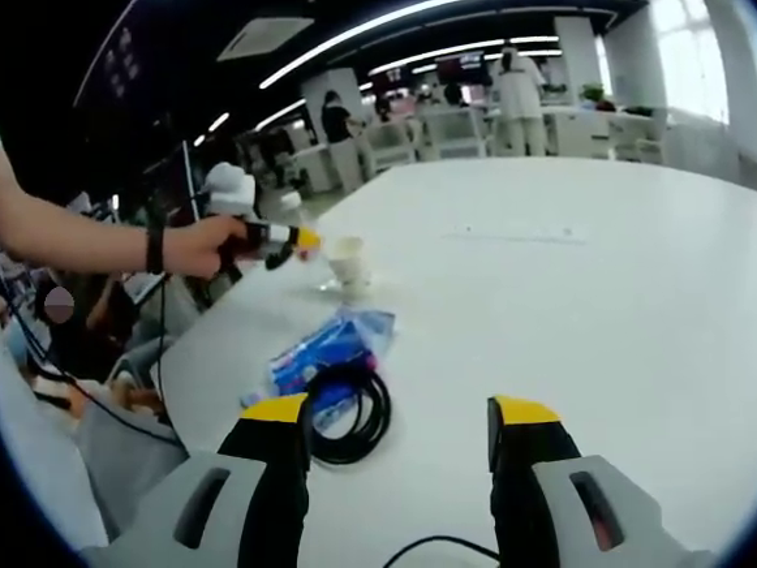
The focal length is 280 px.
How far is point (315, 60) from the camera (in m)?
3.972
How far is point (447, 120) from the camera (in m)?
2.323
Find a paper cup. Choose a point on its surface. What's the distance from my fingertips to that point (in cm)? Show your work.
Where the fingertips would meet: at (416, 382), depth: about 12.8 cm
Paper cup: at (344, 252), depth: about 41.9 cm
Forward = object depth - fingertip depth = 41.9 - 12.8 = 29.1 cm
Right of the fingertips: about -8.7 cm
Down from the fingertips: about -8.2 cm
Distance = sqrt(forward^2 + right^2 + down^2) = sqrt(29.1^2 + (-8.7)^2 + (-8.2)^2) = 31.5 cm
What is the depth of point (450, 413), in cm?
24.1
